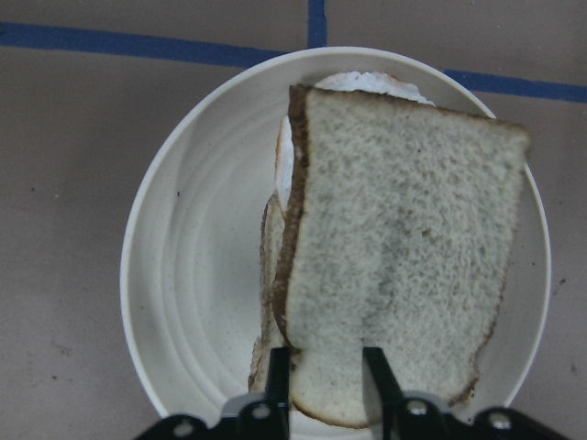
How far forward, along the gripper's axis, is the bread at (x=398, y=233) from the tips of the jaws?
Approximately 14 mm.
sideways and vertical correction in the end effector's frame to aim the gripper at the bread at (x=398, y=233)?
29 mm right and 51 mm up.
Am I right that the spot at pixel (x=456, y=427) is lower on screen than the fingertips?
Yes.
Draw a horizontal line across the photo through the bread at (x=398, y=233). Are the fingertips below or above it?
Below.
